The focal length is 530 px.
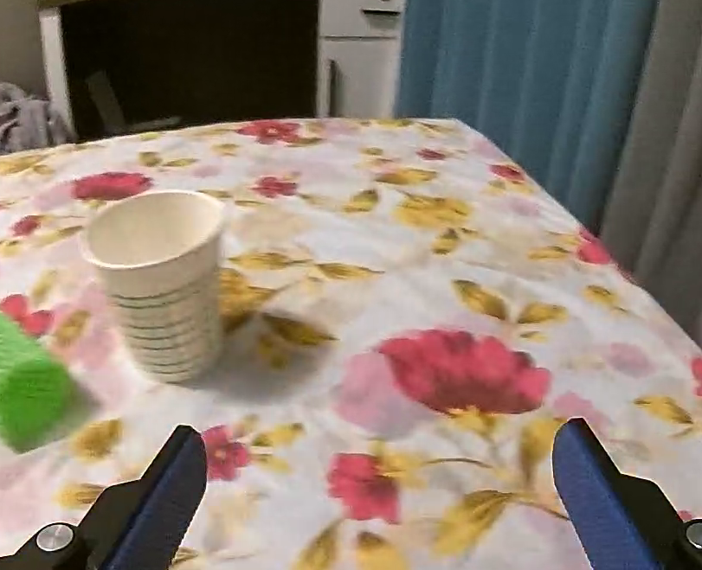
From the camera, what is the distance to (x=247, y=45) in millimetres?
1340

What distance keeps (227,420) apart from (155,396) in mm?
41

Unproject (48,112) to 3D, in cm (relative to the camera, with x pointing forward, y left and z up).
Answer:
(116.5, 79.7, 45.3)

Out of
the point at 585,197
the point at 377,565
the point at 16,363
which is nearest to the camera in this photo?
the point at 377,565

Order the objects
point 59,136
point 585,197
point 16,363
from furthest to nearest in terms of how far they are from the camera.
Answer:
point 59,136 > point 585,197 > point 16,363

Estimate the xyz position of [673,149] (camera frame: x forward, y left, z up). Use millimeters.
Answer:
(442, -318, 138)

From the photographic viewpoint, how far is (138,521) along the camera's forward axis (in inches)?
3.14

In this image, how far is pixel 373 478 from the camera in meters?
0.213

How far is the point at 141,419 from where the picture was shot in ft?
0.764

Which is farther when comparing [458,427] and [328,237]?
[328,237]

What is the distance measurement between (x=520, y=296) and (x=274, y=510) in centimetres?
20.4

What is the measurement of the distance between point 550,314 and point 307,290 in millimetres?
150

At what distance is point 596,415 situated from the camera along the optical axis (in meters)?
0.242

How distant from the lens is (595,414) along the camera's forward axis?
24.2 cm

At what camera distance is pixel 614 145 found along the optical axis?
53.4 cm

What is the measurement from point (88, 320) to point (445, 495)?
224mm

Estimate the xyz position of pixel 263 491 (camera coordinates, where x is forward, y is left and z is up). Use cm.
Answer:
(20.5, 3.7, -8.5)

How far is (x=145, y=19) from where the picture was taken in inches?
51.94

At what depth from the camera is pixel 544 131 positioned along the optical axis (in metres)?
0.699

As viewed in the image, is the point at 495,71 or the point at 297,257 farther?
the point at 495,71

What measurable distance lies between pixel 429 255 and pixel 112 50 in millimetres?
1462

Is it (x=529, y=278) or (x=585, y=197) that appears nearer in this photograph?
(x=529, y=278)

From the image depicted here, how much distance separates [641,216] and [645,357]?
0.990 feet
